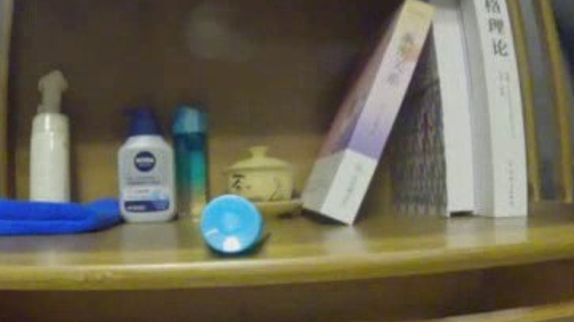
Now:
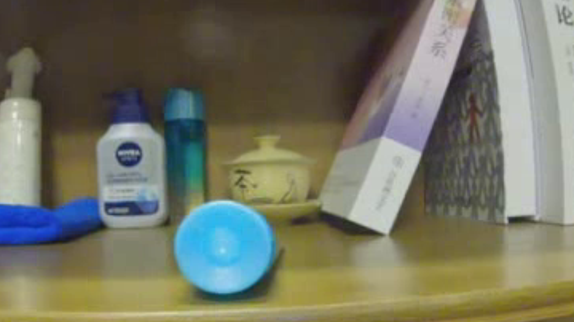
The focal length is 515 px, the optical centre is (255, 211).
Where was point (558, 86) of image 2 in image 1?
[491, 106]
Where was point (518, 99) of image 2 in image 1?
[460, 116]
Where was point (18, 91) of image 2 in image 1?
[49, 107]
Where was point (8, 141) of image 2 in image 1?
[42, 149]
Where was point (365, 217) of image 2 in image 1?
[334, 212]
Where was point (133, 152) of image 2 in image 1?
[148, 159]
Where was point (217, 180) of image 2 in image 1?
[217, 183]
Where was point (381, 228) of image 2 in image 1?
[346, 220]
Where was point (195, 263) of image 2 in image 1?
[211, 235]
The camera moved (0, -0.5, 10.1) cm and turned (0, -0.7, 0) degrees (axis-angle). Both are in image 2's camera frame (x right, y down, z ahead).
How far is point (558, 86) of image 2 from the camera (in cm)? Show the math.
Match in image 1: (491, 106)
Lens distortion: too large to triangulate
Depth ≈ 30.1 cm
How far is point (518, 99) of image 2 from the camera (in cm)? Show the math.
Match in image 1: (460, 116)
Lens distortion: too large to triangulate
Depth ≈ 33.1 cm
